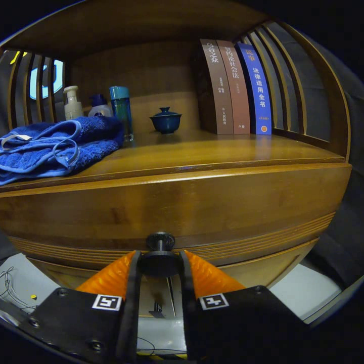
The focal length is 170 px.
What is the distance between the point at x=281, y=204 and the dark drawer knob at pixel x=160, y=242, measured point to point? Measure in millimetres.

About 119 millimetres.

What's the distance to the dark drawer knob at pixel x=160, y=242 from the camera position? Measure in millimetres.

It's 128 millimetres away.

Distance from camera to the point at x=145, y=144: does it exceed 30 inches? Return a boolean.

False

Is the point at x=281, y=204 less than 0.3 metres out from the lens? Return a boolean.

True

